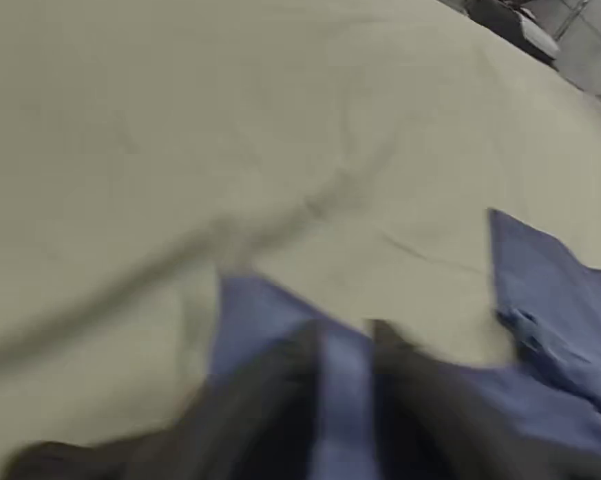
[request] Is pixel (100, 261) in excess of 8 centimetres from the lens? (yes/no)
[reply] yes
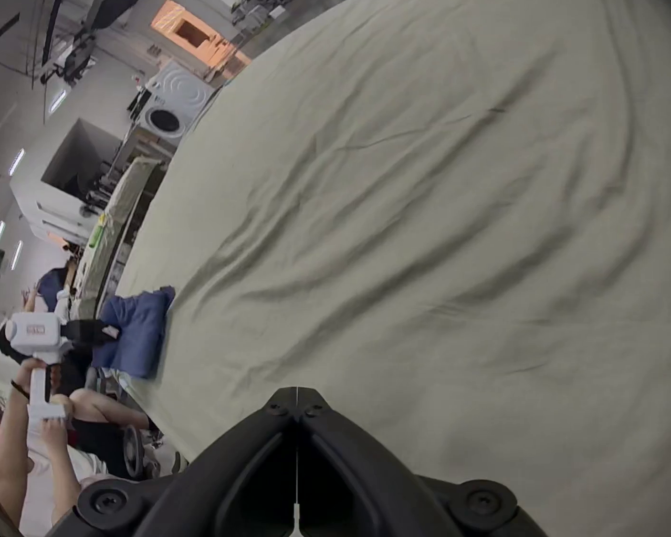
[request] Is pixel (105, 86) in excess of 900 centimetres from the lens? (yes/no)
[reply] no
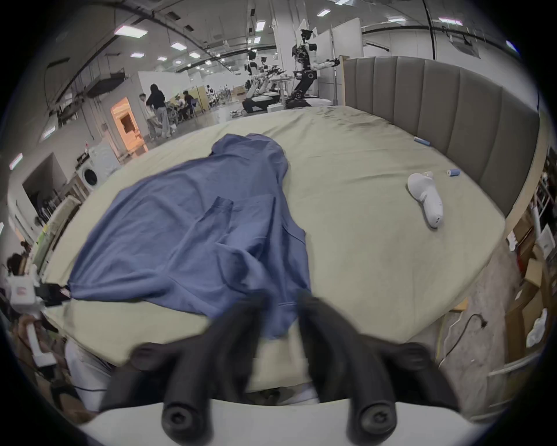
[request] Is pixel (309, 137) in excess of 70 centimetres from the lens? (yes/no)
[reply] no
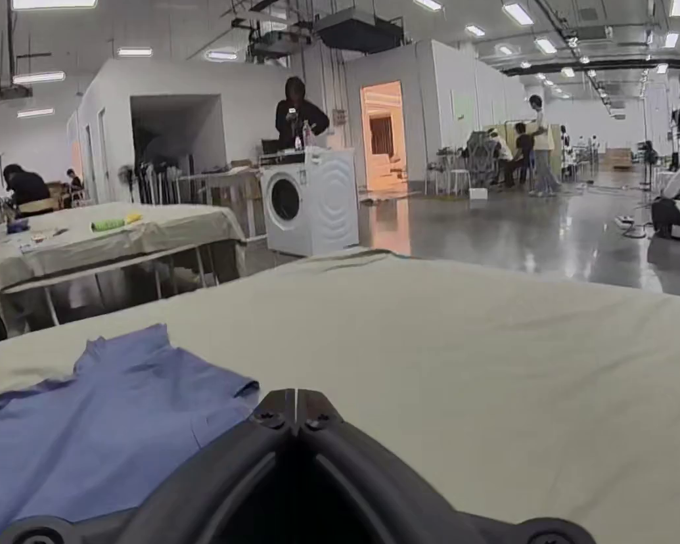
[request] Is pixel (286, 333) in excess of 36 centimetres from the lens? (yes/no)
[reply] yes
